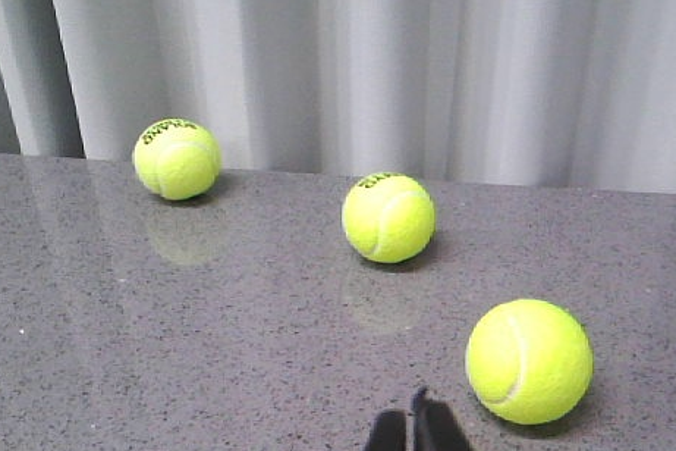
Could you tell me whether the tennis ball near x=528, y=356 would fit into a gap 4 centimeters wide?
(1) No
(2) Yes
1
